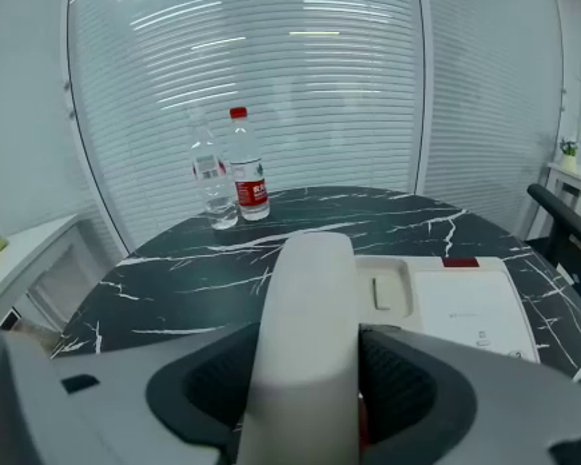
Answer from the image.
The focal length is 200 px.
How far is it from the white handset at x=307, y=341 over to pixel x=402, y=155?

66.7 cm.

How far is it from pixel x=245, y=203 over to pixel x=410, y=282?

33.9 cm.

How far is it from pixel x=298, y=154 over to pixel x=206, y=346?

56.0 cm.

How far is it from pixel x=140, y=227 over to pixel x=457, y=144?

116.3 cm.

How much distance separates the camera from the white handset at x=307, y=341?

9.6 cm.

Is pixel x=245, y=203 farther from the camera than pixel x=140, y=227? Return a boolean.

False

closer one? pixel x=410, y=282 / pixel x=402, y=155

Pixel x=410, y=282.

How far into the scene is pixel x=206, y=346, counting from the camera?

7.3 cm.

